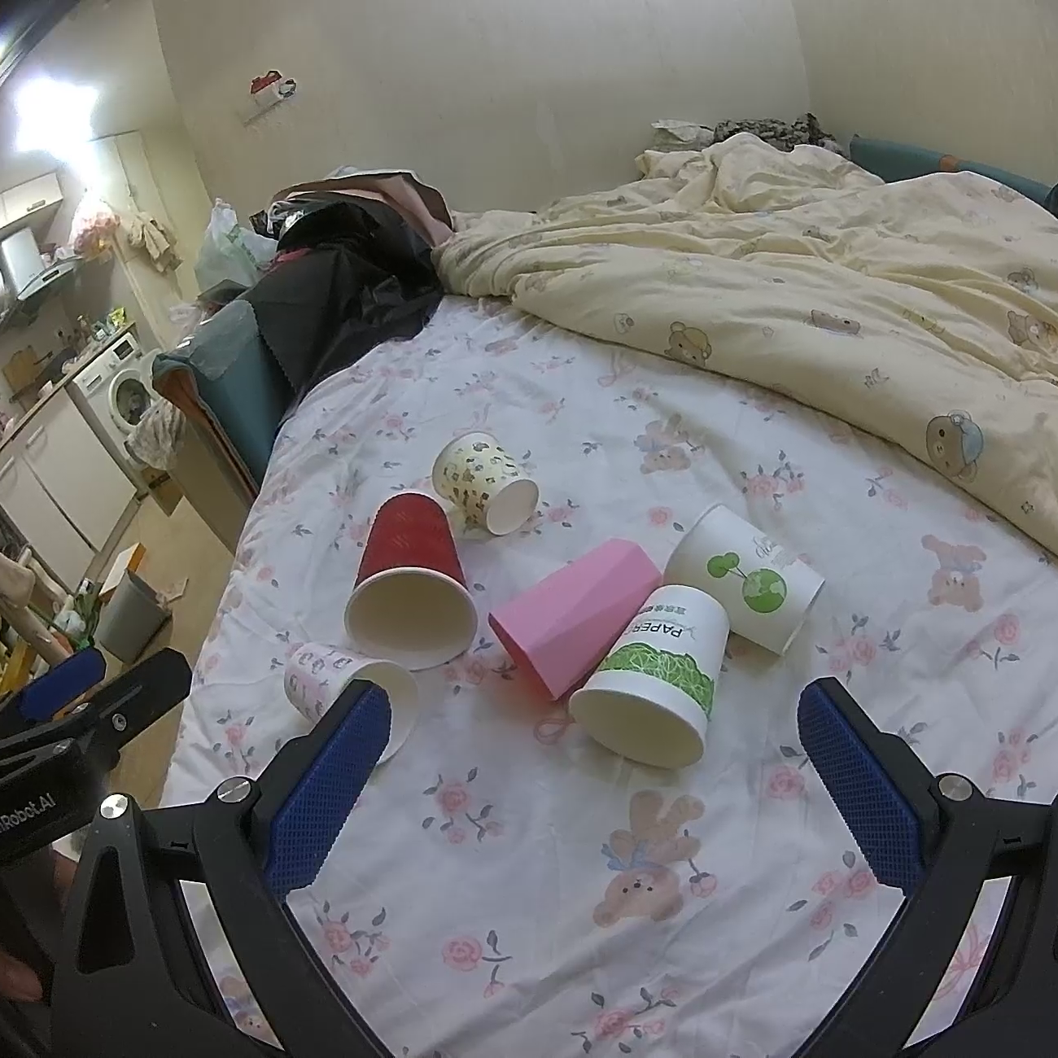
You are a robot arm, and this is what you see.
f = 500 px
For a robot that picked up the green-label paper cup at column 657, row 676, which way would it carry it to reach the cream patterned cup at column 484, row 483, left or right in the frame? Left.
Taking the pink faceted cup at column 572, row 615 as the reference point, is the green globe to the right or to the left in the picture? Right.
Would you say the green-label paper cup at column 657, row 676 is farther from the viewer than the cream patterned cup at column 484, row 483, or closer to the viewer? Closer.
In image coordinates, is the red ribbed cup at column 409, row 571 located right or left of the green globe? Left.
